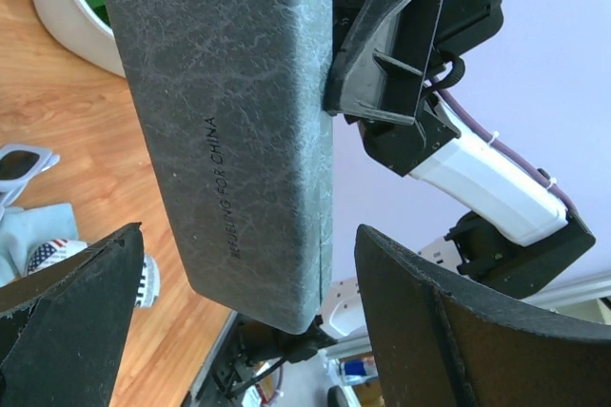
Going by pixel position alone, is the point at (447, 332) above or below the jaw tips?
below
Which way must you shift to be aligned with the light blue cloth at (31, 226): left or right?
left
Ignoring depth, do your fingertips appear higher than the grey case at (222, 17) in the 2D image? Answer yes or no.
no
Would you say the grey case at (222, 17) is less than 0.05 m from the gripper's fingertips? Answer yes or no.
no
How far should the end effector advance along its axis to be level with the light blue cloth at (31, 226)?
0.12 m
